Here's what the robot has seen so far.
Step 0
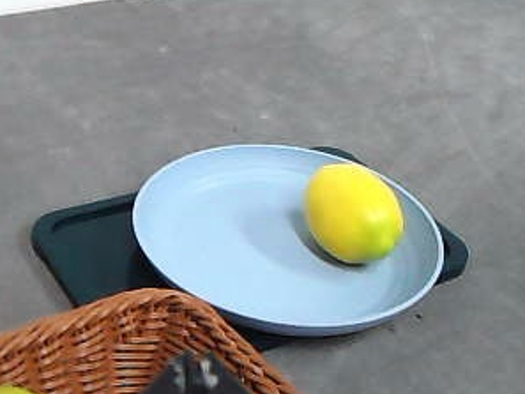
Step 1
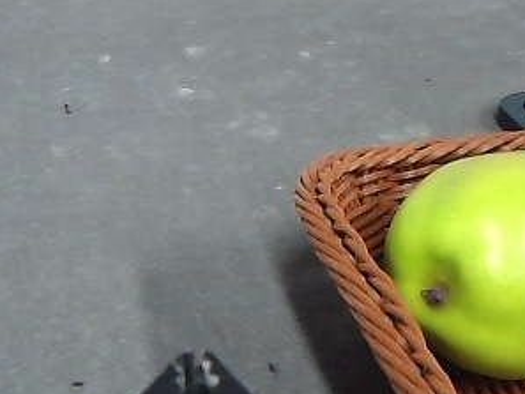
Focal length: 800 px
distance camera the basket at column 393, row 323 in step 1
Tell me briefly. 22.9 centimetres or so.
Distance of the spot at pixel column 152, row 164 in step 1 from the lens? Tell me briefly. 43.2 centimetres from the camera.
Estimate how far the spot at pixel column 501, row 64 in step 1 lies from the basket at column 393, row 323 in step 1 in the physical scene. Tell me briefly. It comes to 37.0 centimetres.
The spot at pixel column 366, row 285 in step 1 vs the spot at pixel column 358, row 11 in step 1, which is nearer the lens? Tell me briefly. The spot at pixel column 366, row 285 in step 1 is closer.
